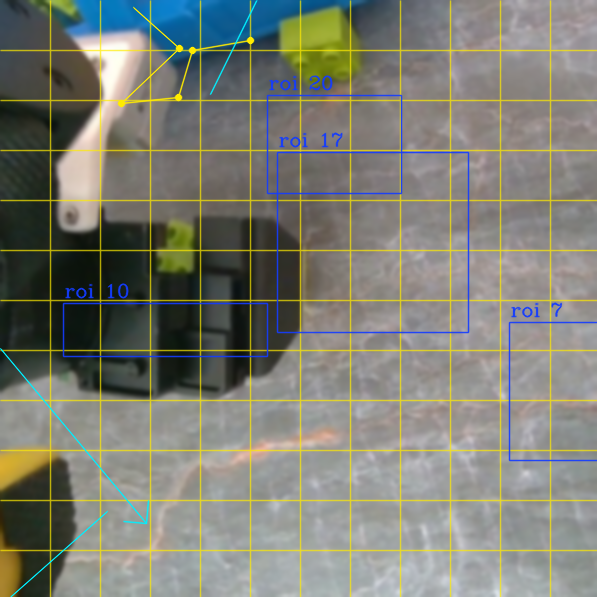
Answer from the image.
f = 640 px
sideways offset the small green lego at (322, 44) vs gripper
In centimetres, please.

1.6 to the left

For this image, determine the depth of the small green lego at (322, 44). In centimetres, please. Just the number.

30.7

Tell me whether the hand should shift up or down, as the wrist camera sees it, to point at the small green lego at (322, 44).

up

